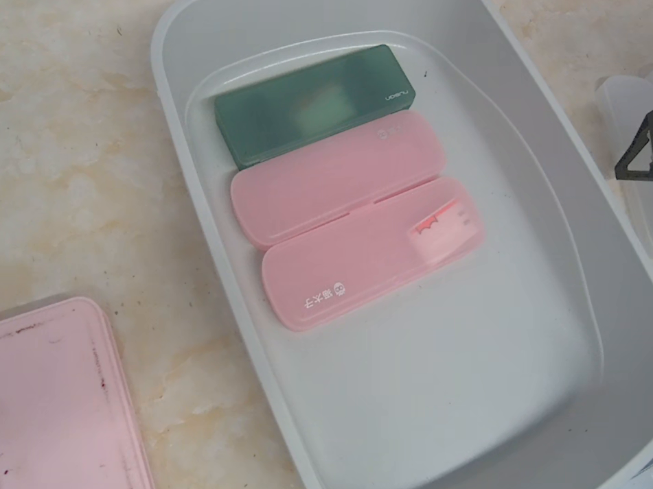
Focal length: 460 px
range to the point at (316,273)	39 centimetres.
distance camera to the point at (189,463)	34 centimetres.
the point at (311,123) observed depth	43 centimetres.
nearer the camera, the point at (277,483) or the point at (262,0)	The point at (277,483).
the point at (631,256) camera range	38 centimetres.
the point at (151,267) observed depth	39 centimetres.
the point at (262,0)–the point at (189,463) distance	37 centimetres.
